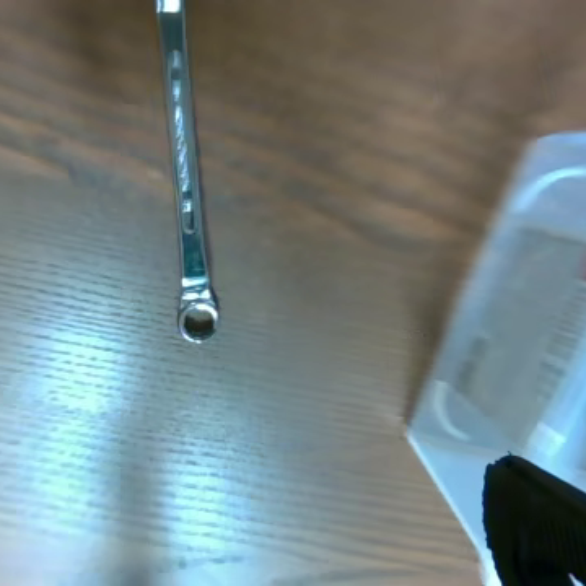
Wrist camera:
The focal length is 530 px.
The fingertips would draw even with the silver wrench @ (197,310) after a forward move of 14.3cm.
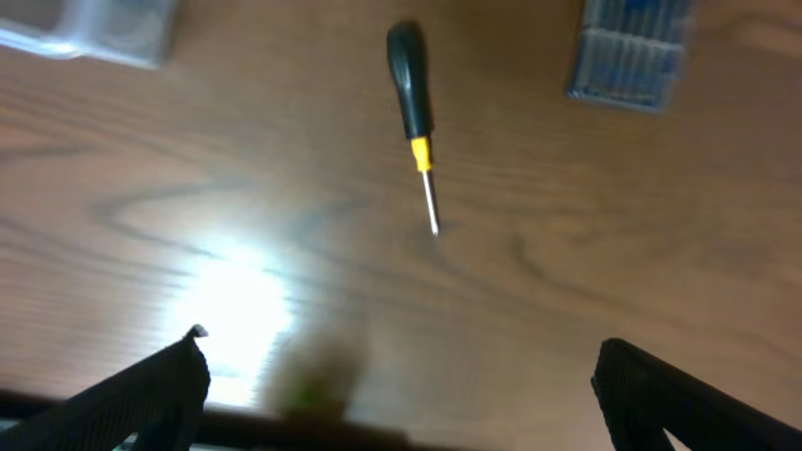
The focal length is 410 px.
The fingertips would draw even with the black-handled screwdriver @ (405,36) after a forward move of 23.2cm.
